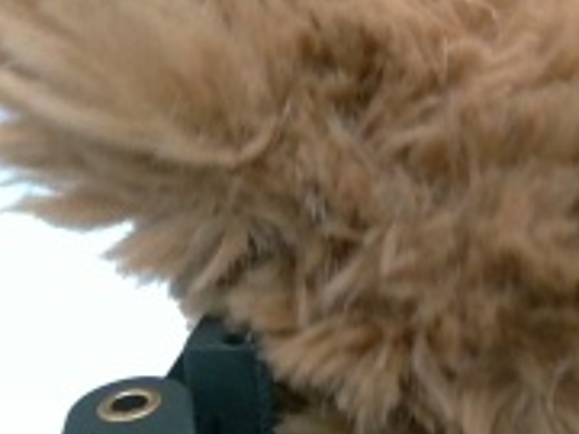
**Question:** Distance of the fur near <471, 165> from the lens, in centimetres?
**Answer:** About 7.0 centimetres.

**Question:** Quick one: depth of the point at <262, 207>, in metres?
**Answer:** 0.078 metres, roughly.

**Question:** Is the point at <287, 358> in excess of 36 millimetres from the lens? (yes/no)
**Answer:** Yes.

